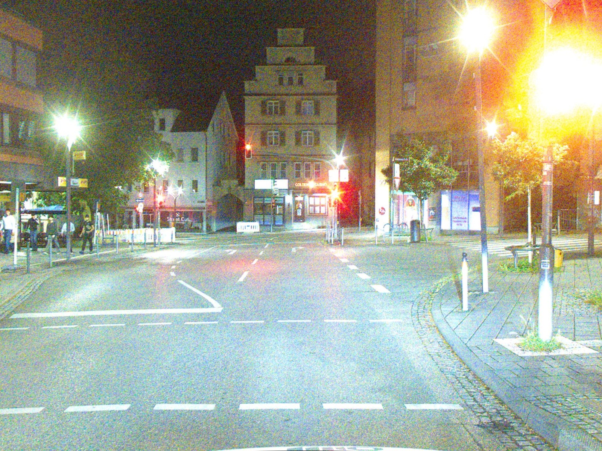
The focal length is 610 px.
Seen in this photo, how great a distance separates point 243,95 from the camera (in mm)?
62443

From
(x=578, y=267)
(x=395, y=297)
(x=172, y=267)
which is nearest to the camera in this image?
(x=395, y=297)

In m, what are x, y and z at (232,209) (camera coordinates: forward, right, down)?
(69.29, -7.84, -1.75)

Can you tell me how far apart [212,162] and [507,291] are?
53.4 meters

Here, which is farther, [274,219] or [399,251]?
[274,219]

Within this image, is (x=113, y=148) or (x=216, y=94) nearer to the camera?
(x=113, y=148)

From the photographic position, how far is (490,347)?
7124 mm

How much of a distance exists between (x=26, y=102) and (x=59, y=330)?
2331 cm

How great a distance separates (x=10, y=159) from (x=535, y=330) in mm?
26141

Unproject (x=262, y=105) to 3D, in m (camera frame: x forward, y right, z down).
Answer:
(62.31, -3.93, -11.71)

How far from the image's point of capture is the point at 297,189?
6224 cm

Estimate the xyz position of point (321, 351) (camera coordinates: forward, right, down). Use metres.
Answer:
(7.13, 0.23, 1.40)

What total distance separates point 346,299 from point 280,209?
58.2 meters

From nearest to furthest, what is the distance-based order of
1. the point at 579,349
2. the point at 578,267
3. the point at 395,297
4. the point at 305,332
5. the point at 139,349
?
the point at 579,349
the point at 139,349
the point at 305,332
the point at 395,297
the point at 578,267

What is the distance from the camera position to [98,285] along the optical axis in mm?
15053

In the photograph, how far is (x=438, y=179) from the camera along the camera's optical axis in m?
31.4

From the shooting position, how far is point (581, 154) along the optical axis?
33.7 meters

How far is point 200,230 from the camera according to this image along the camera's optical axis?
6157 centimetres

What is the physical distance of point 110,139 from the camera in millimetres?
32854

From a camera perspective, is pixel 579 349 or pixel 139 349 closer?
pixel 579 349

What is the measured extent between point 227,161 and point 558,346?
2450 inches

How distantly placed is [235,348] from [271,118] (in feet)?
185

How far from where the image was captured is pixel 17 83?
28.5 metres
